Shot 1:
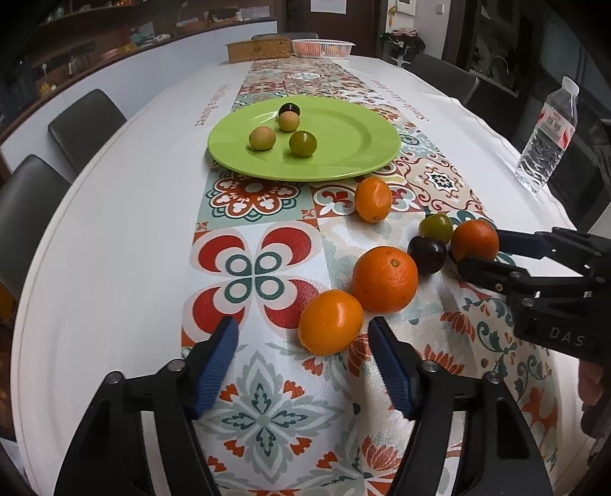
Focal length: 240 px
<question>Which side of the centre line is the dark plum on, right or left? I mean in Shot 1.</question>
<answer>right</answer>
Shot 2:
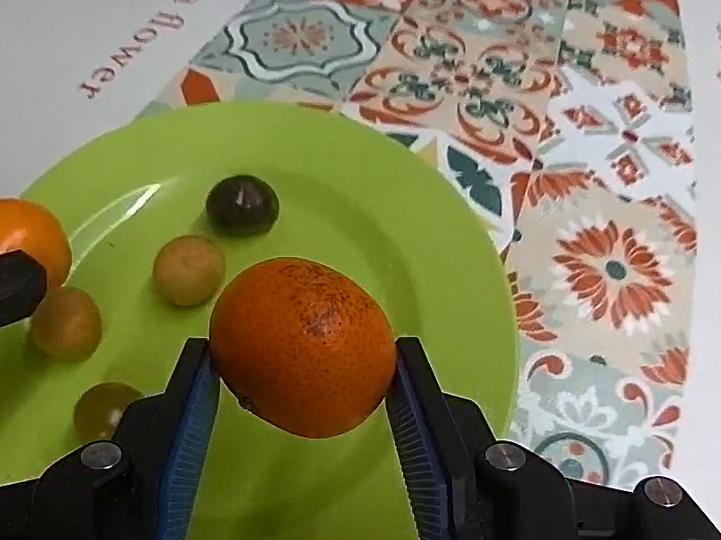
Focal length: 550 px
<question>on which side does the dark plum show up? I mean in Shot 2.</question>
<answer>left</answer>
